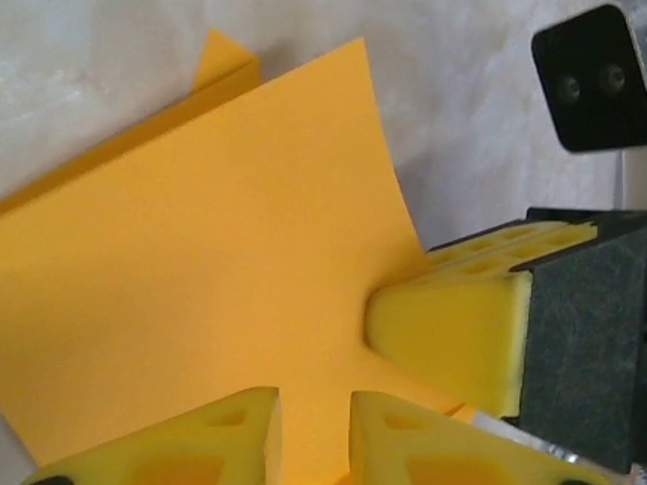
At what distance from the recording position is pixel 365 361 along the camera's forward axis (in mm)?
157

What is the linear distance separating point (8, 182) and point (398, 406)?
0.071 meters

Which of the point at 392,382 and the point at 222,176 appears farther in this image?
the point at 392,382

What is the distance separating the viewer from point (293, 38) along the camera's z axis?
0.477 ft

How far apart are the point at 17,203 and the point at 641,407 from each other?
14.7cm

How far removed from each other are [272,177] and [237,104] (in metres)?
0.018

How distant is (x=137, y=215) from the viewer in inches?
4.27

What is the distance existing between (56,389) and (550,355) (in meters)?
0.102

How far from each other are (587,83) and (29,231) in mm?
149

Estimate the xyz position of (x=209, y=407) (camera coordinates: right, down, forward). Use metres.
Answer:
(-0.016, 0.023, 0.084)

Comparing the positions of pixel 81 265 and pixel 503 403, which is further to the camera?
pixel 503 403

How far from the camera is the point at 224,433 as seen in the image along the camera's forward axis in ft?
0.250

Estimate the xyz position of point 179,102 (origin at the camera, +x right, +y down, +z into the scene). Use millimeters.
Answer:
(-30, -29, 121)

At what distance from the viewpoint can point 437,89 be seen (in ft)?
0.704

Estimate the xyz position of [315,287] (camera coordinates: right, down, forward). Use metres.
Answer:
(-0.002, 0.010, 0.141)

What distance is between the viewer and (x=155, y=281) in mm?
114

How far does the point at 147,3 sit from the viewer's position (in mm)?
110

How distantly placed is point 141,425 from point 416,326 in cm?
6.5

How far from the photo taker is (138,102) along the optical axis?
0.369 feet

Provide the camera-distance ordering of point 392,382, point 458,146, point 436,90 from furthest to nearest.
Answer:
1. point 458,146
2. point 436,90
3. point 392,382

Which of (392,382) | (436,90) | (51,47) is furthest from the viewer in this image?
(436,90)

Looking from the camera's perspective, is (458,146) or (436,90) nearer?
(436,90)

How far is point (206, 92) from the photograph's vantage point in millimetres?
126
